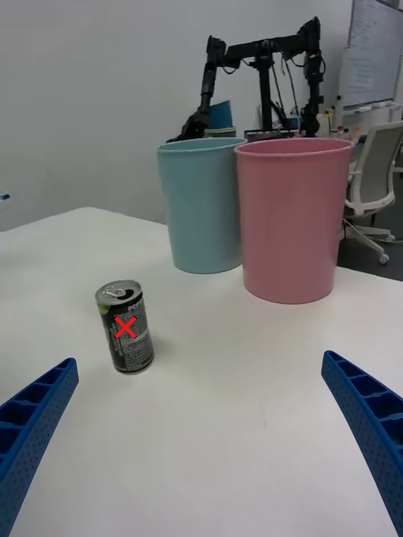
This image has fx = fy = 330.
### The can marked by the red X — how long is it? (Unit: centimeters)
Somewhere around 11.5 centimetres.

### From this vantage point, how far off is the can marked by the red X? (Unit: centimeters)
I'd estimate 36.7 centimetres.

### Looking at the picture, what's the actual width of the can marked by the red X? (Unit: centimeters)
Best guess: 4.9 centimetres.

